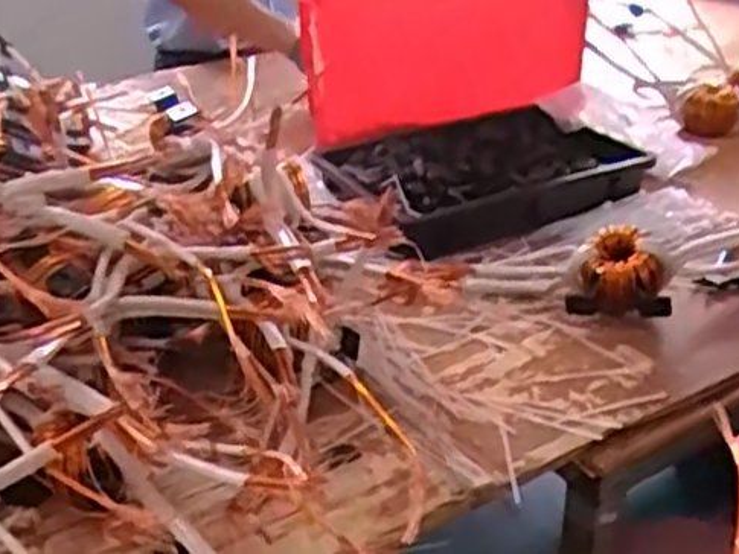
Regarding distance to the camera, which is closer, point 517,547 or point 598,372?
point 598,372

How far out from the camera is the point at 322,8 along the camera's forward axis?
132.6 cm

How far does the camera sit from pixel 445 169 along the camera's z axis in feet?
4.042

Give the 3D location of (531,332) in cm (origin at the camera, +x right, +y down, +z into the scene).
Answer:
(16.5, 5.7, 98.2)

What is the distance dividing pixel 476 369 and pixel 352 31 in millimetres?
642

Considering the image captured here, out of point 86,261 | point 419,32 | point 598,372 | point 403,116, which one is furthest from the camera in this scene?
point 403,116

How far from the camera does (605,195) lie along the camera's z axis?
1.204 meters

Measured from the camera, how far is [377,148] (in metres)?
1.242

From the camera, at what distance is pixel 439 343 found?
0.954 meters

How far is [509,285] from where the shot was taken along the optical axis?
1.036 meters

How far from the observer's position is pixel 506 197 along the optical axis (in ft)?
3.602

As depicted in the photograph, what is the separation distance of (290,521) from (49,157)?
410 mm

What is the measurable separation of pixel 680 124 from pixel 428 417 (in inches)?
31.83

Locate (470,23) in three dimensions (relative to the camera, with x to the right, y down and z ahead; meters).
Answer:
(0.149, -0.377, 1.428)

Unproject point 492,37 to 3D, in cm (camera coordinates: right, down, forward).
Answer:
(18.9, -36.7, 147.0)

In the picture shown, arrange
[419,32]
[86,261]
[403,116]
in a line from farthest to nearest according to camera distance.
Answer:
1. [403,116]
2. [419,32]
3. [86,261]

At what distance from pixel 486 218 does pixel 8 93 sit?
80.0 cm

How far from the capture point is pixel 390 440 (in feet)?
2.664

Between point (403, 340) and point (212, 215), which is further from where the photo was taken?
point (403, 340)

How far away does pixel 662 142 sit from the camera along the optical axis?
127.4 cm

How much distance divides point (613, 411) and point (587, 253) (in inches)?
8.31

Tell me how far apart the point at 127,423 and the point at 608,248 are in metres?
0.537

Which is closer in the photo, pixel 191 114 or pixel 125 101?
pixel 191 114
